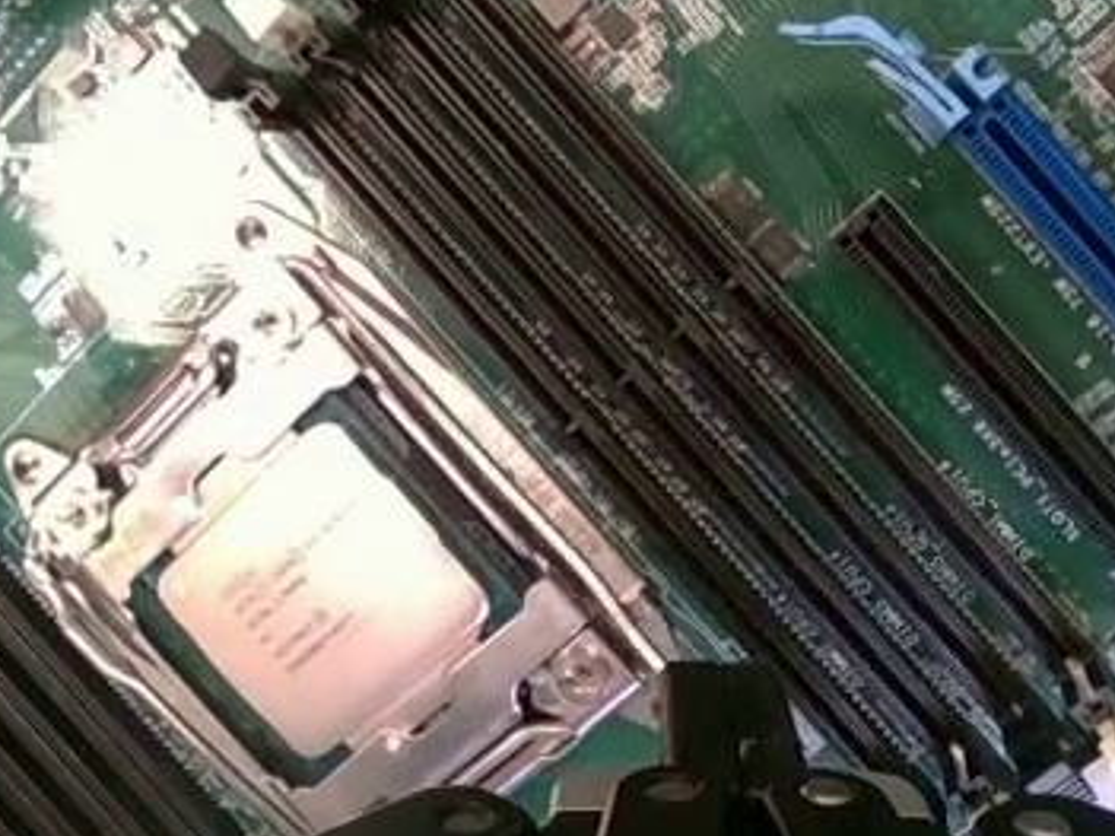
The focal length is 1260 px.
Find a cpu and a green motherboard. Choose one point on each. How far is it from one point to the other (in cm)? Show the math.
Cpu: pixel (316, 576), depth ≈ 18.6 cm
Green motherboard: pixel (649, 20), depth ≈ 17.1 cm
Difference across the image ≈ 9.3 cm
Depth difference = 18.6 - 17.1 = 1.5 cm
Distance = √(difference across the image² + depth difference²) = √(9.3² + 1.5²) = 9.4 cm
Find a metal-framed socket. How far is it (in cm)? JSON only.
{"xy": [109, 513], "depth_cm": 19.4}
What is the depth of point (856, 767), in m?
0.179
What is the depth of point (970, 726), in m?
0.175
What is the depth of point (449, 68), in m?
0.173
